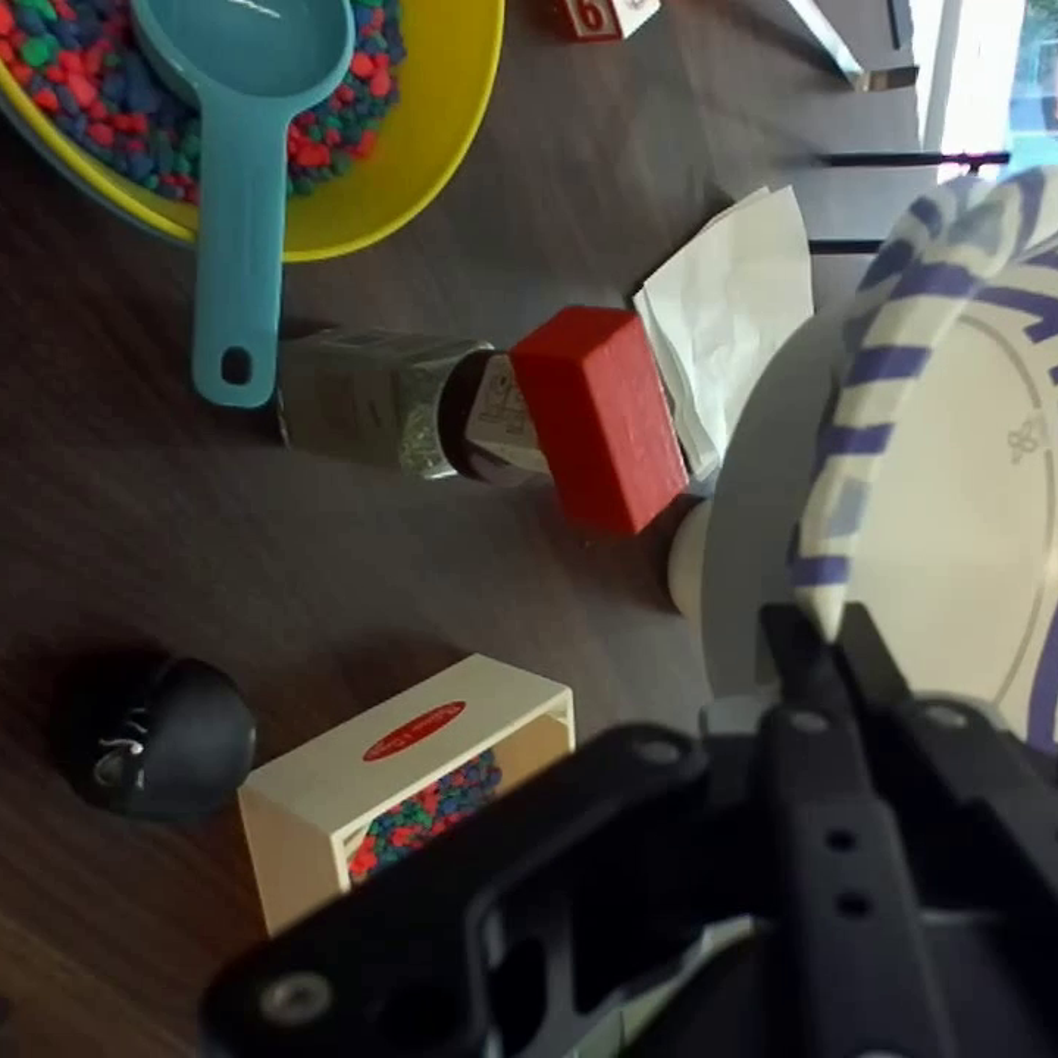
Operator: Is the breadth of the orange block smaller than 6.5 cm?
Robot: Yes
Operator: Estimate the distance from the camera to the yellow bowl. Answer in centimeters.
Robot: 34.7 cm
Operator: In the real world, how long is the orange block in centimeters?
Robot: 6.7 cm
Operator: Need depth of the scoop from the camera. Answer in centimeters.
Robot: 31.5 cm
